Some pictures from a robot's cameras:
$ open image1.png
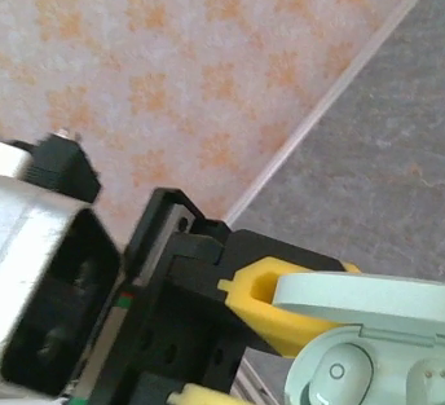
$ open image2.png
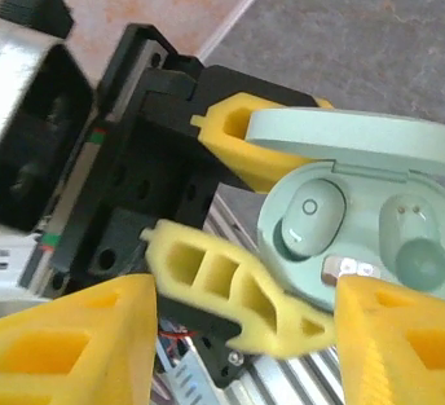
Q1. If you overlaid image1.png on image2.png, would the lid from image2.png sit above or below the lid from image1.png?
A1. above

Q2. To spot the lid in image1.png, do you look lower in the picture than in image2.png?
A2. yes

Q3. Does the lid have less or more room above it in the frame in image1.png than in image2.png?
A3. more

